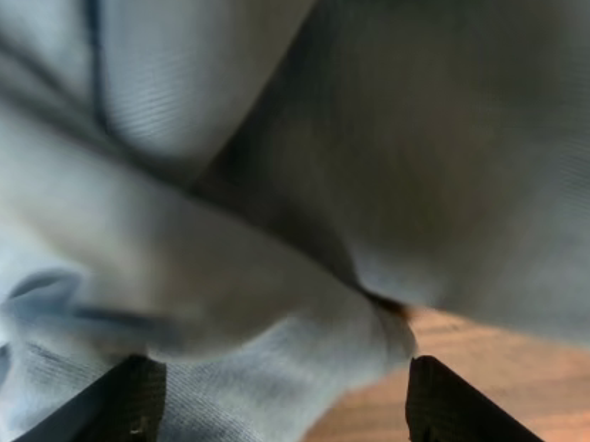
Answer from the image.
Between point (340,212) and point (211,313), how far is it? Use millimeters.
35 millimeters
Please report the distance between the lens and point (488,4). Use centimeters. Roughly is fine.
8 centimeters
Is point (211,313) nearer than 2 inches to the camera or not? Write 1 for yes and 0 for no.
0
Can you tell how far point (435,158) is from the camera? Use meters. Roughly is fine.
0.09 meters
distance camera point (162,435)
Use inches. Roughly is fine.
4 inches
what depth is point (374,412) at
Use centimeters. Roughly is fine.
13 centimeters
